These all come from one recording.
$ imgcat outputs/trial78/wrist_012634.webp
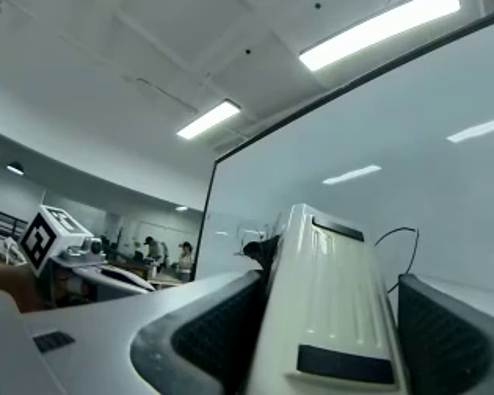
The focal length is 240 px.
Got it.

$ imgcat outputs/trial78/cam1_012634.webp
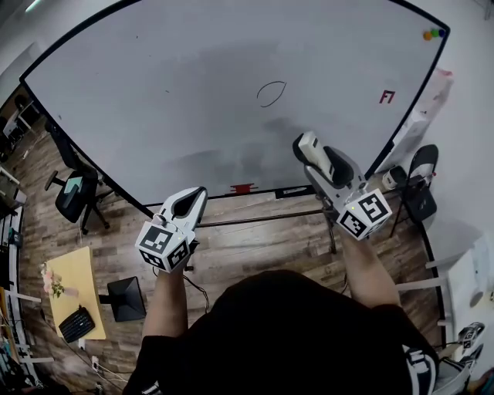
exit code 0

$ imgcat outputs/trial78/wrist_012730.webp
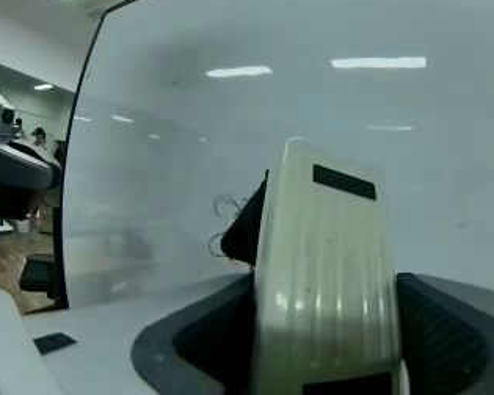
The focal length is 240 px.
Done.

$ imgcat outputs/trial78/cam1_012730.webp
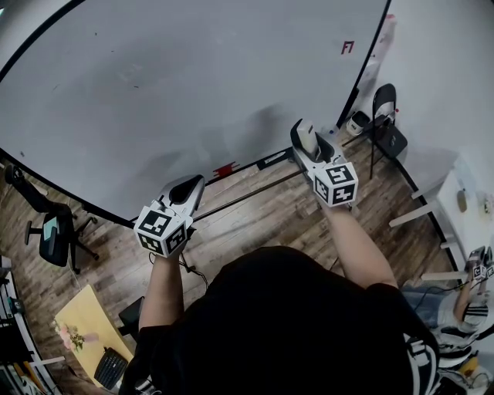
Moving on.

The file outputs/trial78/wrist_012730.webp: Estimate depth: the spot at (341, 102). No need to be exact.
0.3 m
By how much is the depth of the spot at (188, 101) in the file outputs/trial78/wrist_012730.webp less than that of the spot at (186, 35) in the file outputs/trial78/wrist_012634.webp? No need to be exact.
2.3 m
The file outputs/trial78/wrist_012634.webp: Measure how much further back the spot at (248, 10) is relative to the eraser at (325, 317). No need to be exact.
2.1 m
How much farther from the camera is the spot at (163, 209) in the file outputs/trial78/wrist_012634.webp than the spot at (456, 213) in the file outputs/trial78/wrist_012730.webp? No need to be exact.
5.9 m
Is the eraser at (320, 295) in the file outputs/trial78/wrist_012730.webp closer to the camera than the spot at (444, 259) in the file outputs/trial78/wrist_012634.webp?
Yes
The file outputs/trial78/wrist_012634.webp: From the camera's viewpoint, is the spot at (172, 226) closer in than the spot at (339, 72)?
No
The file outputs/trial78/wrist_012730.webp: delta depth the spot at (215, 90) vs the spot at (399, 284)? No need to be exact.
0.3 m
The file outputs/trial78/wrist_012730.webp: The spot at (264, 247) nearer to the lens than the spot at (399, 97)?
Yes
